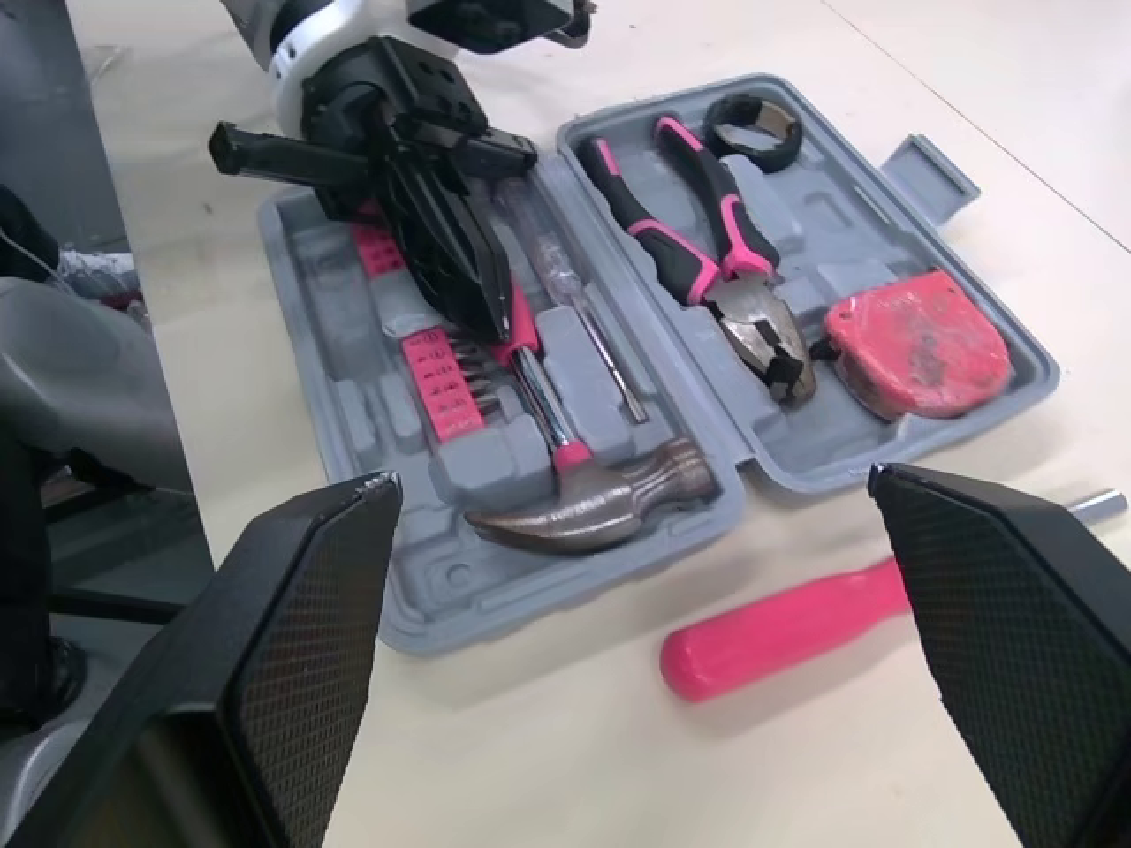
(1) How far apart, point to point, are the pink-handled pliers and the black tape roll in centimeters?
Solution: 8.7
(2) How far back from the lens is the plastic-wrapped screwdriver in centimeters?
Solution: 25.8
(3) the red tape measure broader than 10 cm
Solution: No.
(4) hey which is further back, the red tape measure or the black tape roll
Solution: black tape roll
(5) What's the camera's distance to the hammer in centimeters?
Solution: 21.4
